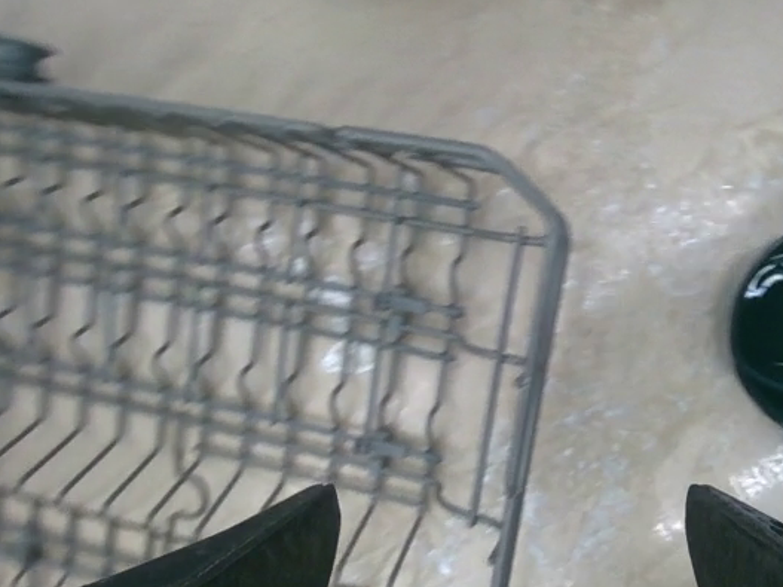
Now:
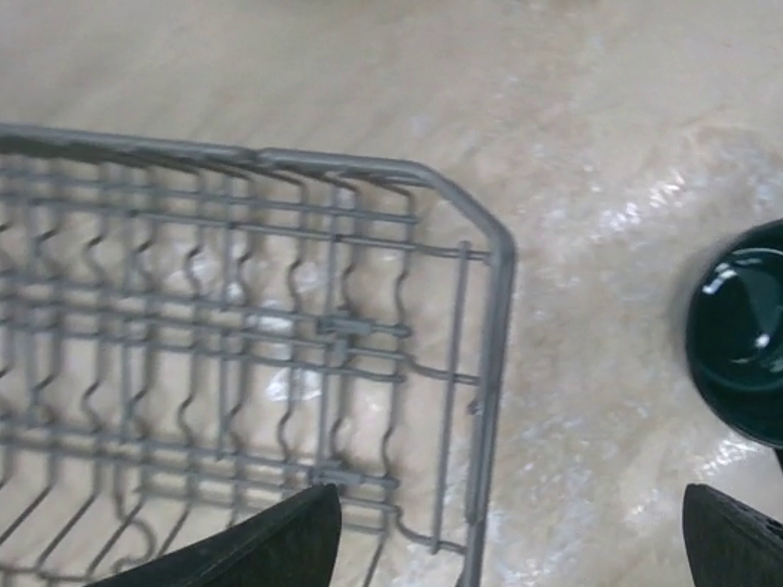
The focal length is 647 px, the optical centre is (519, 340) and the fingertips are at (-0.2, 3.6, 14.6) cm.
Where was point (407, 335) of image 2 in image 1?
[460, 315]
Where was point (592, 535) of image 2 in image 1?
[625, 524]
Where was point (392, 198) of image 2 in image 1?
[455, 184]
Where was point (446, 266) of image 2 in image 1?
[502, 251]
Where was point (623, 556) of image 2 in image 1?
[654, 547]
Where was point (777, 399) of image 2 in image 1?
out of view
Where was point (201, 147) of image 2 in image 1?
[284, 123]
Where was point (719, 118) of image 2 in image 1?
[777, 122]
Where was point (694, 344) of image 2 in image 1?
[739, 341]
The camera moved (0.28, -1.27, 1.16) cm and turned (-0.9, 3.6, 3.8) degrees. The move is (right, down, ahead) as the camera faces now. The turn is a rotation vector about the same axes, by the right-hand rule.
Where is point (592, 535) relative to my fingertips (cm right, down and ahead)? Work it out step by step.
Match in image 1: (625, 524)
Lens distortion: small
Corrected for the turn = (625, 524) rotated by (0.9, -3.6, -3.8) degrees = (595, 506)
Parallax in y = 506 - 535 = -29 px
Pixels from centre = 506 - 340 = 166 px
Depth = (focal length * move down - pixels from centre * move ahead) / parallax = (647 * (-1.27) - 166 * 1.16) / (-29) = (-821.69 - 192.56) / (-29) = -1014.25 / (-29) = 35.0 cm
Right of the camera = (x - centre x) * depth / focal length = (592 - 519) * 35.0 / 647 = 3.9 cm
Down from the camera = (y - centre y) * depth / focal length = (535 - 340) * 35.0 / 647 = 10.5 cm
From the fingertips = (right, down, depth) - fingertips = (3.9, 10.5, 35.0) - (-0.2, 3.6, 14.6) = (4.1, 6.9, 20.4) cm
Between the fingers? no
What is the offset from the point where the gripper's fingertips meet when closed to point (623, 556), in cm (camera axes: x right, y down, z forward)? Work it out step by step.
Match in image 1: (654, 547)
Lens distortion: small
Corrected for the turn = (654, 547) rotated by (0.9, -3.6, -3.8) degrees = (624, 526)
Parallax in y = 526 - 556 = -30 px
Pixels from centre = 526 - 340 = 186 px
Depth = (focal length * move down - pixels from centre * move ahead) / parallax = (647 * (-1.27) - 186 * 1.16) / (-30) = (-821.69 - 215.76) / (-30) = -1037.45 / (-30) = 34.6 cm
Right of the camera = (x - centre x) * depth / focal length = (623 - 519) * 34.6 / 647 = 5.6 cm
Down from the camera = (y - centre y) * depth / focal length = (556 - 340) * 34.6 / 647 = 11.6 cm
From the fingertips = (right, down, depth) - fingertips = (5.6, 11.6, 34.6) - (-0.2, 3.6, 14.6) = (5.8, 8.0, 20.0) cm
Between the fingers? no
